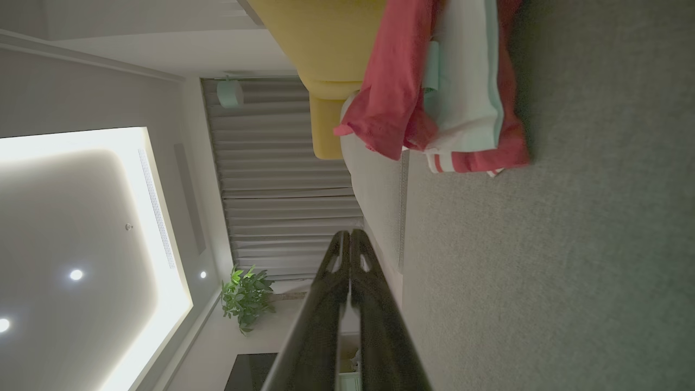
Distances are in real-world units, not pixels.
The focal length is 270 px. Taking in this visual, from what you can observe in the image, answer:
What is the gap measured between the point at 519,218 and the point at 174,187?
3.802m

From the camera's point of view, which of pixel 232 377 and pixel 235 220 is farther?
pixel 235 220

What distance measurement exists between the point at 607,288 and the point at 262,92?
12.659 feet

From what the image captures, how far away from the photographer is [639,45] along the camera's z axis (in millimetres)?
90

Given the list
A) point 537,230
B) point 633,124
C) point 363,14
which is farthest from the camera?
point 363,14

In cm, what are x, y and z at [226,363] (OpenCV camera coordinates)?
(-132.5, 160.3, 288.5)

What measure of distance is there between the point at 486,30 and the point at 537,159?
70 mm

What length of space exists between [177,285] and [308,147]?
95.61 inches

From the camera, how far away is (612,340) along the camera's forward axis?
0.345ft

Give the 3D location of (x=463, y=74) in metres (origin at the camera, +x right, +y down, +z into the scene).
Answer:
(0.063, -0.078, 0.144)

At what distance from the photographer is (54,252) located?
6.177ft

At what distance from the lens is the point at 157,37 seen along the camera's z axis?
157.1 cm

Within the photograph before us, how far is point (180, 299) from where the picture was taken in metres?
3.339

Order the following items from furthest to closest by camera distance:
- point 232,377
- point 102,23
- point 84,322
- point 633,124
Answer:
1. point 232,377
2. point 84,322
3. point 102,23
4. point 633,124

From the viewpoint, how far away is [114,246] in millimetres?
2447

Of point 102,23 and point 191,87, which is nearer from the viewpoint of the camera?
point 102,23

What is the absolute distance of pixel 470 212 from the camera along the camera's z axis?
20.5 cm

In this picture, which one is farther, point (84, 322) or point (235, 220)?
point (235, 220)

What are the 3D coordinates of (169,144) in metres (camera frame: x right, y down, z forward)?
(-2.122, -0.868, 3.141)

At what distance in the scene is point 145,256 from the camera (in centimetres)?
283.8

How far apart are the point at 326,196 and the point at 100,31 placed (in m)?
2.796

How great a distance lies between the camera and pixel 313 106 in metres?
2.703

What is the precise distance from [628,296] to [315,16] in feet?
2.035
